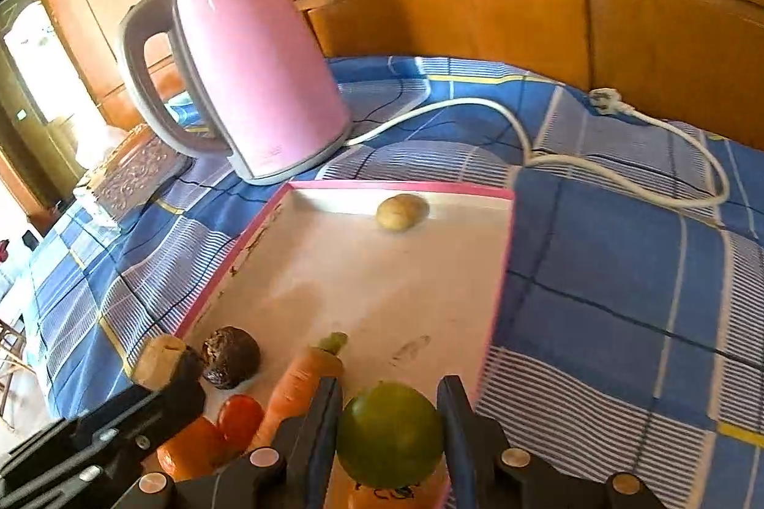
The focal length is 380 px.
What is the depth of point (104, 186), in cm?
39.6
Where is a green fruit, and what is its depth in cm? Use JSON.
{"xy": [391, 430], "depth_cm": 10.0}
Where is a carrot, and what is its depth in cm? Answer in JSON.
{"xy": [320, 361], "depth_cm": 18.6}
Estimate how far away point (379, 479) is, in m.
0.10
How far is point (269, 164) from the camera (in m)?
0.35
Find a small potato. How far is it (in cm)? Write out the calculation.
Pixel: (398, 213)
Endpoints: (378, 223), (425, 200)
Apparent span = sqrt((425 - 378)**2 + (223 - 200)**2) = 52 px
True span ~ 3.8 cm
Depth = focal length * true span / apparent span = 380 * 3.8 / 52 = 27.8 cm
